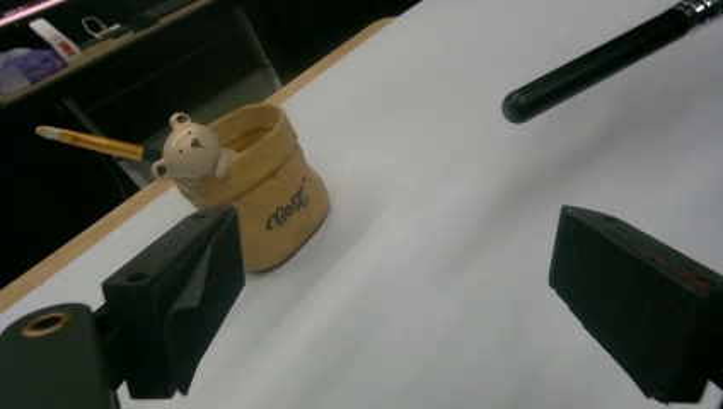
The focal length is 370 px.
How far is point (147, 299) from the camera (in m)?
0.061
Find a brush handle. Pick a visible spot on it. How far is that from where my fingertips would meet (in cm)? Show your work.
Where the fingertips would meet: at (393, 229), depth ≈ 11.4 cm
Brush handle: at (597, 65), depth ≈ 13.1 cm
Forward = object depth − fingertip depth = 13.1 − 11.4 = 1.7 cm
Right of the fingertips ≈ 7.4 cm
Down from the fingertips ≈ -5.7 cm
Total distance = √(forward² + right² + down²) = √(1.7² + 7.4² + (-5.7)²) = 9.5 cm
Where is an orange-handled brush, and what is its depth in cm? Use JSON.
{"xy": [91, 144], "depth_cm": 18.5}
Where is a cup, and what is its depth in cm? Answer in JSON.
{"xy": [273, 196], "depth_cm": 21.4}
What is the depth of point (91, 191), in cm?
149.8
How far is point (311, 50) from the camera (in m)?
2.265
